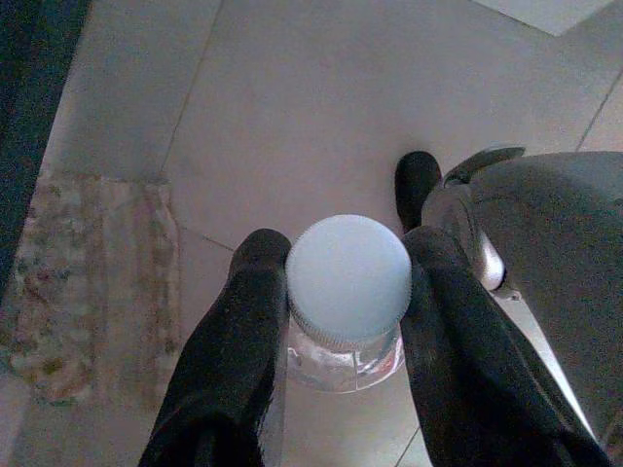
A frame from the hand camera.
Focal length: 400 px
> With the gripper opened to 5.3 cm, will the white ribbed cap fit between the fingers?
Yes
